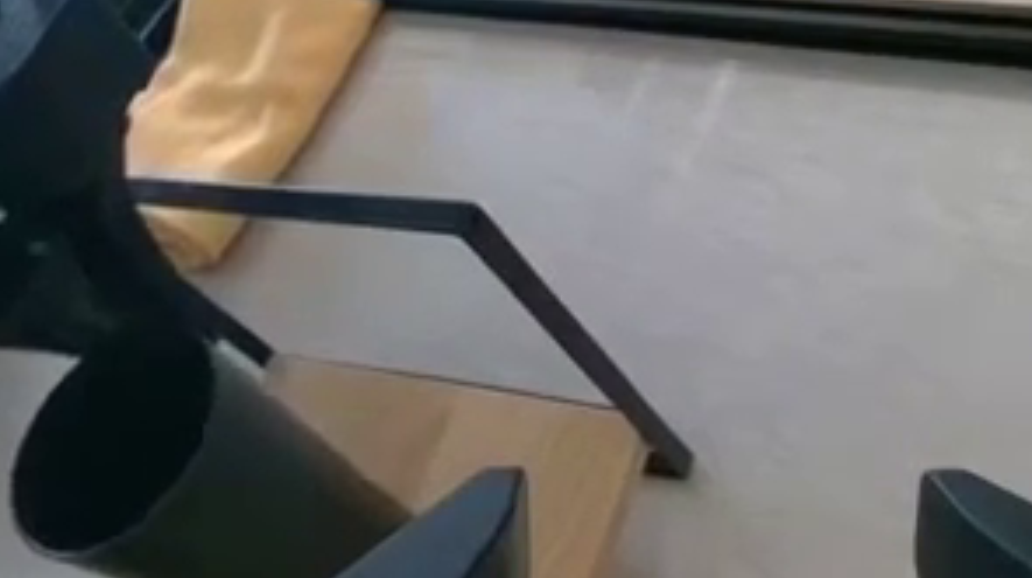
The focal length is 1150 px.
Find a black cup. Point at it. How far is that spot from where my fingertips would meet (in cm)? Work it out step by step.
Where the fingertips would meet: at (755, 519), depth ~ 10.9 cm
Black cup: at (187, 495), depth ~ 32.0 cm
Ahead = object depth - fingertip depth = 32.0 - 10.9 = 21.1 cm
Right of the fingertips ~ -13.9 cm
Down from the fingertips ~ 3.0 cm
Total distance = sqrt(ahead**2 + right**2 + down**2) = sqrt(21.1**2 + (-13.9)**2 + 3.0**2) = 25.4 cm
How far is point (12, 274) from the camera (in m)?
0.299
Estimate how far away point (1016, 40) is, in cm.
49.2
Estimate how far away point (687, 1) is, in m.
0.587
